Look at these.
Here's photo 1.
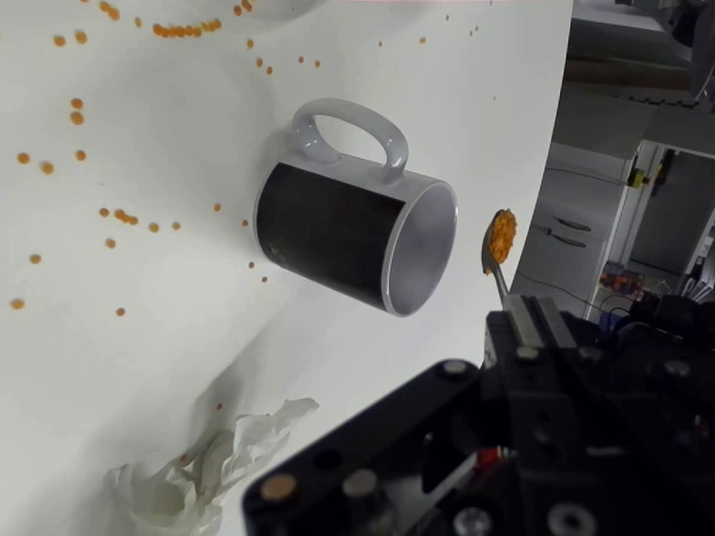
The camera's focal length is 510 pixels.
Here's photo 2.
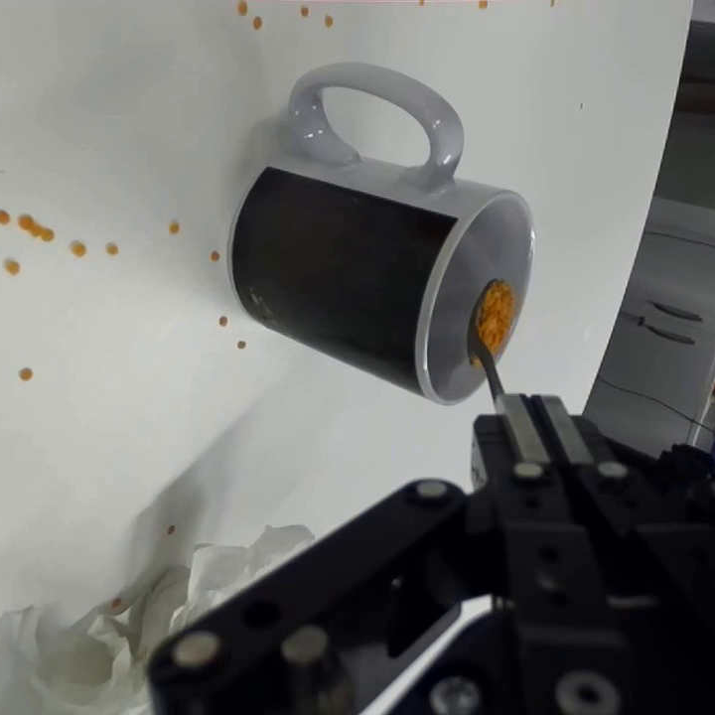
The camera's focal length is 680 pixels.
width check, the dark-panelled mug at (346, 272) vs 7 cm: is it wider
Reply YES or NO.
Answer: YES.
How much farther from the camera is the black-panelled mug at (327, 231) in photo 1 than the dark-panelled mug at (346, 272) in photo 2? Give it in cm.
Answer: 4.1 cm.
